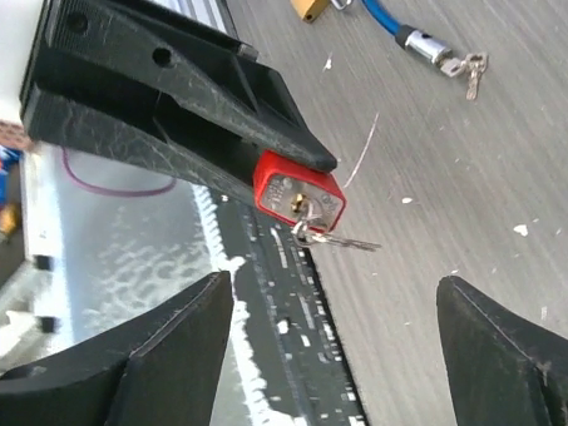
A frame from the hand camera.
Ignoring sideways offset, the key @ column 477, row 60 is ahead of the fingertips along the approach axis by 29.9cm.
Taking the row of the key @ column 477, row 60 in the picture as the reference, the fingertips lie below it.
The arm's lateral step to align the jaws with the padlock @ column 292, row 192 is 1.6cm to the left.
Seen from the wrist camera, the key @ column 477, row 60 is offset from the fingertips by 12.0cm to the right.
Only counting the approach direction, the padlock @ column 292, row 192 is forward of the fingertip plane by 4.6cm.
